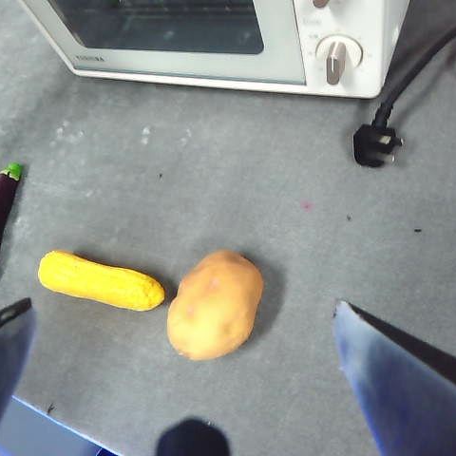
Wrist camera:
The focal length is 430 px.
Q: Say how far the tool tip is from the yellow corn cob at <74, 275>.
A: That's about 28.0 cm.
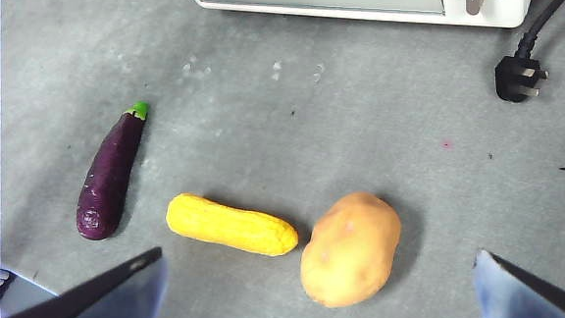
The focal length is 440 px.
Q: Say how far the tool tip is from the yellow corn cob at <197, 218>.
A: That's about 28.1 cm.
